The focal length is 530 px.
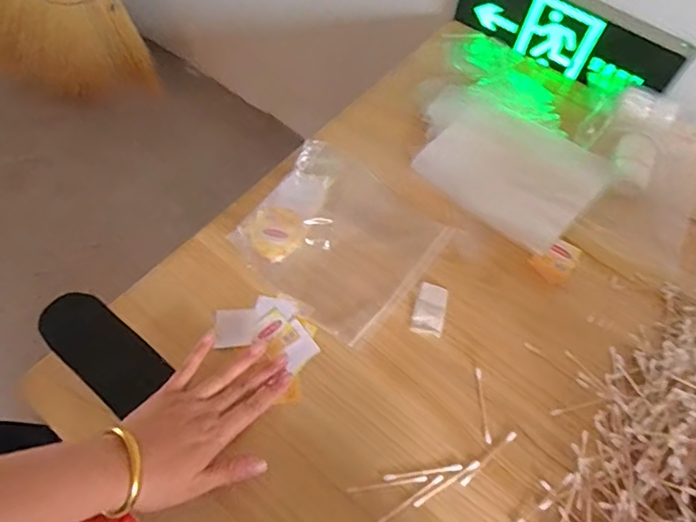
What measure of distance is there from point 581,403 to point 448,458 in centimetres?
14.5

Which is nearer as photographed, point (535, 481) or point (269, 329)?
point (535, 481)

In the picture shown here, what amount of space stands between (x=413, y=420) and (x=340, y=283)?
6.50 inches

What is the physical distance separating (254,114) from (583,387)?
1037mm

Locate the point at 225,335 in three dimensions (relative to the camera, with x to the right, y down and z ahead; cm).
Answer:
(-12.5, 7.6, 54.1)

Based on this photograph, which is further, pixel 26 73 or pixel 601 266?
pixel 26 73

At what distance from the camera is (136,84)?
1318 mm

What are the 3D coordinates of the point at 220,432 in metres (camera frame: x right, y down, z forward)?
(-0.109, 0.146, 0.455)

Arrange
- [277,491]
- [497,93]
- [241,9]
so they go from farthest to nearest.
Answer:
[241,9], [497,93], [277,491]

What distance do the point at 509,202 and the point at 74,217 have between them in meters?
1.08

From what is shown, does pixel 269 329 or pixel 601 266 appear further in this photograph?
pixel 601 266

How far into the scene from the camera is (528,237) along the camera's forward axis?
0.60 m

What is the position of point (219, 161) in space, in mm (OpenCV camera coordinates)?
(-326, -253, 1326)

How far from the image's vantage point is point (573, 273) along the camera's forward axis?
58.7 cm

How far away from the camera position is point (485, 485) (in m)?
0.48

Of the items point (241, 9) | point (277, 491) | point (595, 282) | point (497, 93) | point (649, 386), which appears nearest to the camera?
point (277, 491)

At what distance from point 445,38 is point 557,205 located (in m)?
0.35

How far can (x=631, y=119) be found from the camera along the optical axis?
0.66 metres

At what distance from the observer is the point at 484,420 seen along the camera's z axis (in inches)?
20.03

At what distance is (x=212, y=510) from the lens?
441mm

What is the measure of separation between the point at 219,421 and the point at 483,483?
0.791 feet

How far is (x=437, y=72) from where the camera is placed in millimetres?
741

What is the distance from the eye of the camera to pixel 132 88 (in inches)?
52.20
